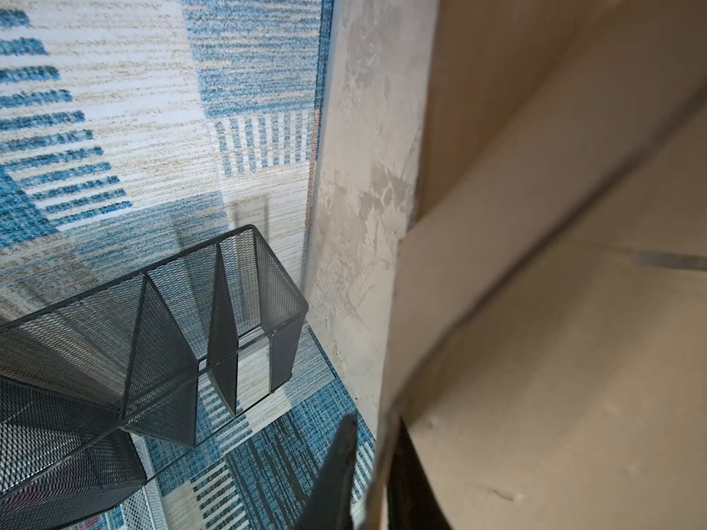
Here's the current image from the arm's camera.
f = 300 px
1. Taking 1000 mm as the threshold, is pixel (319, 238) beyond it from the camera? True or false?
false
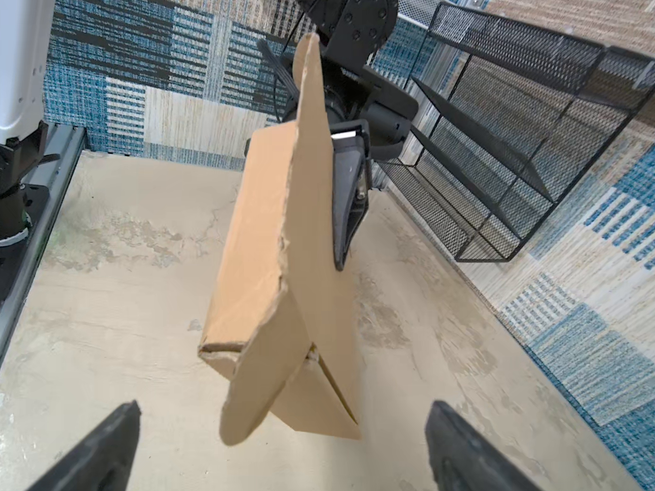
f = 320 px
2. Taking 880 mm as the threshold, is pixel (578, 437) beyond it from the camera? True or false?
false
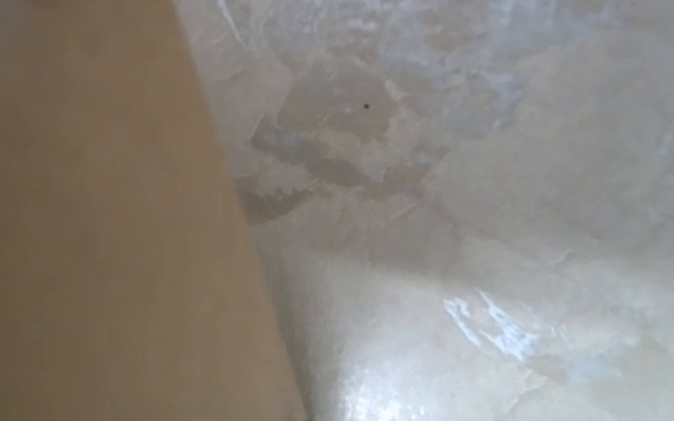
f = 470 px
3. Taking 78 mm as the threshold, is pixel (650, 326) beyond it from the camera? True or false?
true
